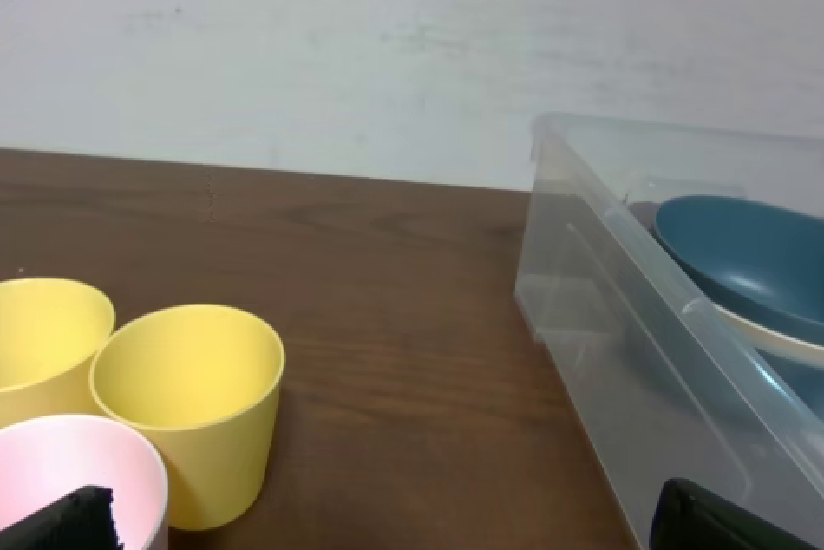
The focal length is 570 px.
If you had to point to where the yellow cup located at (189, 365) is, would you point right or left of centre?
Left.

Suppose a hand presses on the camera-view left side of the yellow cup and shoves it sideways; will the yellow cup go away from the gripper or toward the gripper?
Toward the gripper.

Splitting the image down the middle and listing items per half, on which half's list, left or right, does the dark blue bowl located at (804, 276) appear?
Right.

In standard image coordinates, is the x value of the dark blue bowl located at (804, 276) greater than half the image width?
Yes.

